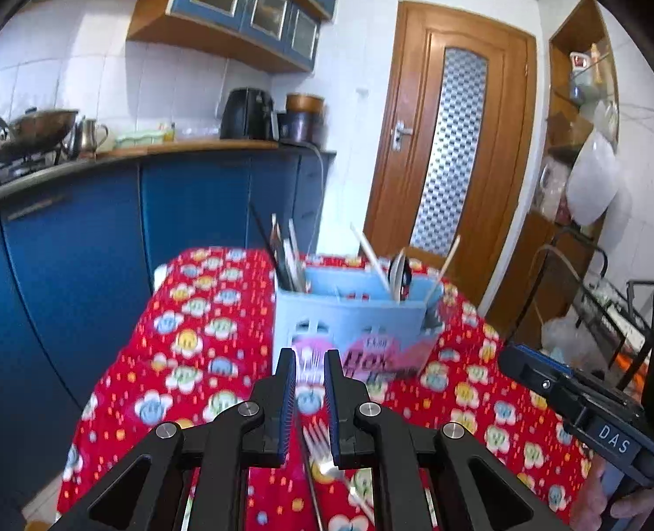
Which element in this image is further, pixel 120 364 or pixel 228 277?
pixel 228 277

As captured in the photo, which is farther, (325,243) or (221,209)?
(325,243)

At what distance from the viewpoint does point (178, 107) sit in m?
0.992

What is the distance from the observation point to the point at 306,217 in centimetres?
154.7

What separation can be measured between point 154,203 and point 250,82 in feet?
4.049

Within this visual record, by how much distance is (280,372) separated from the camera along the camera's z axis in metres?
0.100

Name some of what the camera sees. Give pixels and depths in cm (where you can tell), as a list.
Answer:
- light blue utensil caddy [353, 324]: 24.7 cm
- metal fork [325, 451]
- red flowered cloth [196, 337]: 29.9 cm
- air fryer [248, 115]: 107.5 cm
- wooden door [449, 141]: 129.9 cm

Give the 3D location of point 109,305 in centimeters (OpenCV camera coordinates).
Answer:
(-56.9, 9.4, 53.3)

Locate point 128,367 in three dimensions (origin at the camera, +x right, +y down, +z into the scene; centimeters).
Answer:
(-22.0, 10.9, 22.5)

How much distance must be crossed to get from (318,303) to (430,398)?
0.584 ft

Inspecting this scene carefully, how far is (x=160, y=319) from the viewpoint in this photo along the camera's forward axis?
12.03 inches

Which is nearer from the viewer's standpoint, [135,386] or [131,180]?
[135,386]

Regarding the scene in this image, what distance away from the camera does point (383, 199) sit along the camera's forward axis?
1.552 meters

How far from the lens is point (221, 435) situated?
0.059m

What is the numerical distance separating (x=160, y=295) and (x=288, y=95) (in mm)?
1423

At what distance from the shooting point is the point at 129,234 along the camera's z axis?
0.553 metres

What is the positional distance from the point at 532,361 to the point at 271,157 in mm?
1110

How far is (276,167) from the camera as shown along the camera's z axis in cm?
110.3
